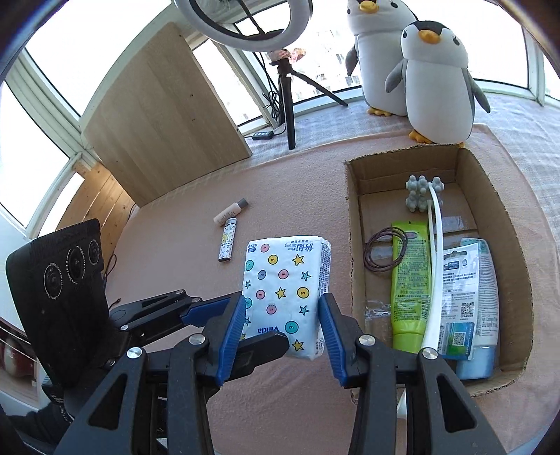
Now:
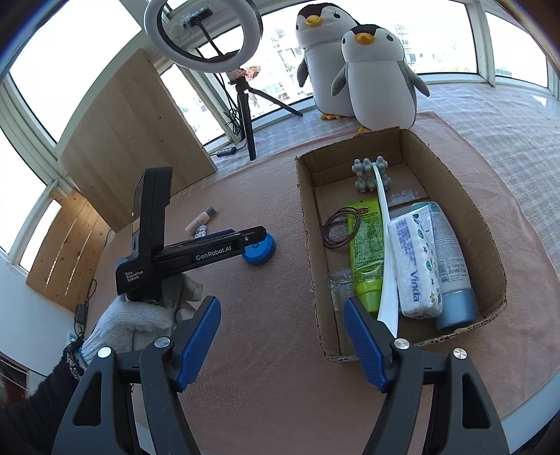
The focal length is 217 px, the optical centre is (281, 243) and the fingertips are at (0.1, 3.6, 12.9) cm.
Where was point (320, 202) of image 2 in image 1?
[364, 214]
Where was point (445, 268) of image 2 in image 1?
[480, 321]
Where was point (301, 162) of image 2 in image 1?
[350, 168]
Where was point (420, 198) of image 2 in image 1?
[468, 229]
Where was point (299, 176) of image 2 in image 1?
[347, 184]
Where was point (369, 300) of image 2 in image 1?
[405, 342]
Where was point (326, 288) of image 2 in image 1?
[361, 316]
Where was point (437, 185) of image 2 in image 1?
[489, 219]
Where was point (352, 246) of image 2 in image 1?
[396, 275]
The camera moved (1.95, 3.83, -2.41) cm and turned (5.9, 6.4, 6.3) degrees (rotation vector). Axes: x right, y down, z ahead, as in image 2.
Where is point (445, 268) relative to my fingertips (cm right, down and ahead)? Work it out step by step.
Same point in image 1: (480, 321)
Lens distortion: too large to triangulate
Depth by eye ≈ 15.4 cm
Right of the camera ≈ 15.0 cm
Down from the camera ≈ 2.4 cm
From the fingertips = (right, down, depth) − fingertips = (15.0, 2.4, 15.4) − (0.1, 3.6, 12.9) = (14.9, -1.2, 2.5) cm
Between the fingers? no
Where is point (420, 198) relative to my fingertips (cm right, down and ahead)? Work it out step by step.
Same point in image 1: (468, 229)
Lens distortion: significant, but it mostly cancels in the depth
Corrected for the turn = (468, 229) rotated by (-5.9, -6.4, -6.3) degrees = (427, 234)
Parallax in y = 234 − 198 = 36 px
Pixels from centre = 234 − 243 = -9 px
Depth = (focal length × move down − pixels from centre × move ahead) / parallax = (217 × 3.83 − (-9) × (-2.41)) / 36 = (831.11 − 21.69) / 36 = 809.42 / 36 = 22.5 cm
Right of the camera ≈ 17.3 cm
Down from the camera ≈ -5.5 cm
From the fingertips = (right, down, depth) − fingertips = (17.3, -5.5, 22.5) − (0.1, 3.6, 12.9) = (17.2, -9.1, 9.6) cm
Between the fingers? no
